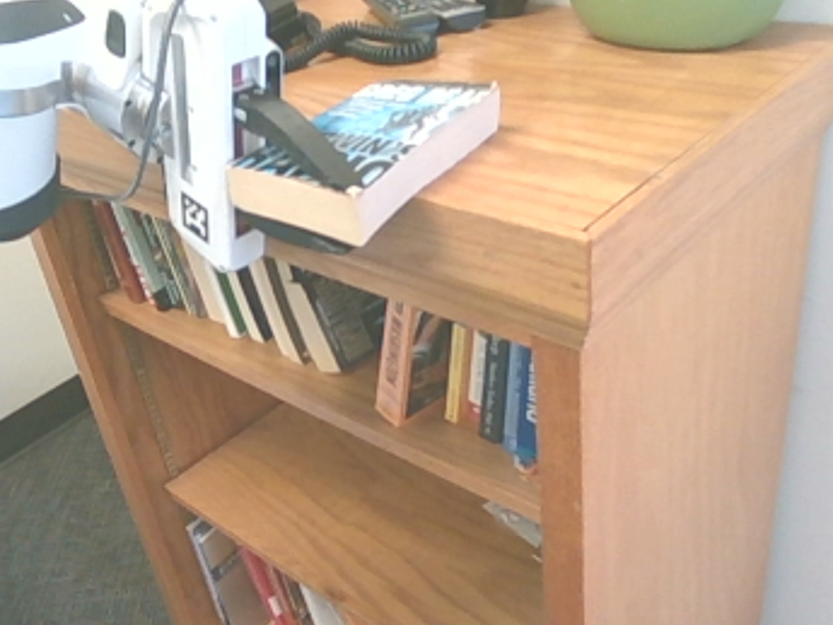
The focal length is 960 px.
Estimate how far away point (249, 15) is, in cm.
57.7
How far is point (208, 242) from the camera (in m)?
0.690
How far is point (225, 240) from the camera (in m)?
0.672
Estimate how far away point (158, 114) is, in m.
0.641
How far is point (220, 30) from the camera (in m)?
0.567
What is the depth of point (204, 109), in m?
0.615
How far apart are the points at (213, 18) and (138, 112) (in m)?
0.112
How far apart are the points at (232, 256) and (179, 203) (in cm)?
5.9
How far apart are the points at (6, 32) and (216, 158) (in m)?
0.155
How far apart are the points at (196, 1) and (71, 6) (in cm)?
13.6
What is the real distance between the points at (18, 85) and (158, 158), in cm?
10.5
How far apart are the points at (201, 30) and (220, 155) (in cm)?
8.3
